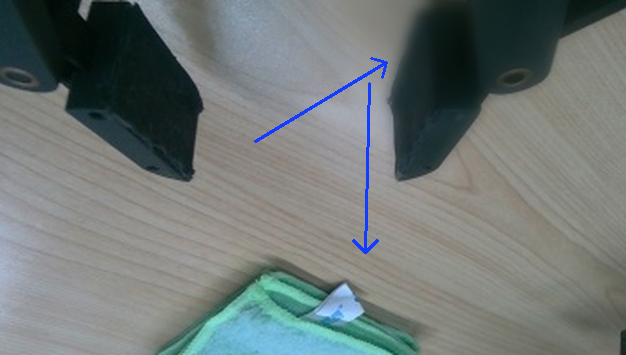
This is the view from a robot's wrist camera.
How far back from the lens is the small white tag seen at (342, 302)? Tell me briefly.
19.4 cm, roughly.
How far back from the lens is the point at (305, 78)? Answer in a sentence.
That's 12.4 cm.
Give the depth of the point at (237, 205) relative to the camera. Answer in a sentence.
It's about 15.9 cm away.
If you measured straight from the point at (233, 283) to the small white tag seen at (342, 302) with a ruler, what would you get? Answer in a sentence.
It comes to 5.6 cm.
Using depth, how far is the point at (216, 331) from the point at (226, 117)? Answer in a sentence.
That's roughly 11.5 cm.
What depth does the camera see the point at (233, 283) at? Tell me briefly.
Close to 19.2 cm.
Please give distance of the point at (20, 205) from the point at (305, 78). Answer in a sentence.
They're about 12.2 cm apart.
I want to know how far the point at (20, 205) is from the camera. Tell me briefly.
Maybe 15.1 cm.
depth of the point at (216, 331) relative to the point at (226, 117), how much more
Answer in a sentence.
Depth difference is 5.9 cm.
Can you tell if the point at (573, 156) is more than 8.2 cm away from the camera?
yes
